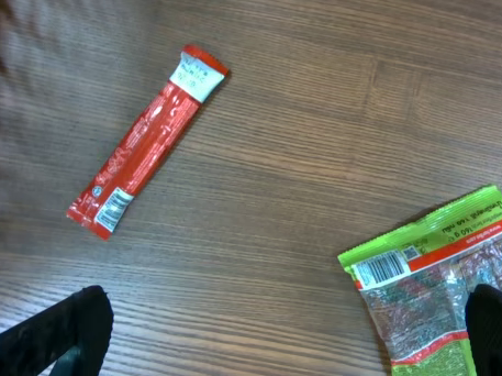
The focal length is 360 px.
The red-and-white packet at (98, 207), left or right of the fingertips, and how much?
13.7 centimetres to the left
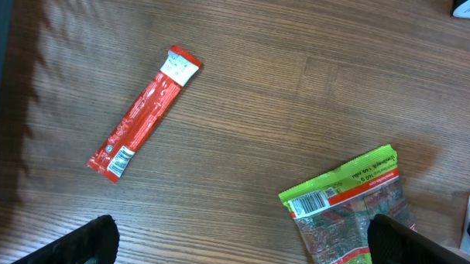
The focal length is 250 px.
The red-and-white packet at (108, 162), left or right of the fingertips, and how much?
13.7 centimetres to the left
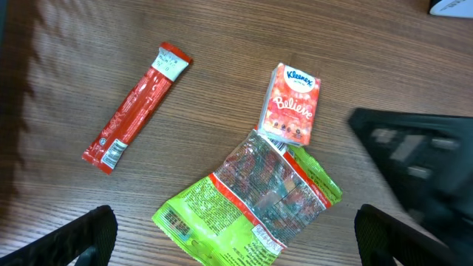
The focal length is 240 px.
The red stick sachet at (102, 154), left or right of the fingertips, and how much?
14.2 centimetres to the left
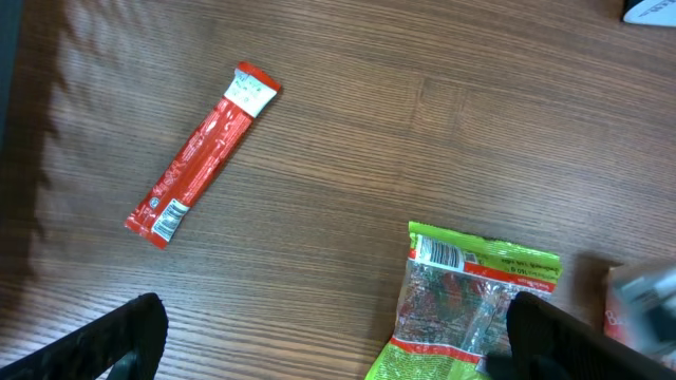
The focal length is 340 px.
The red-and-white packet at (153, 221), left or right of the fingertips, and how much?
13.7 centimetres to the left
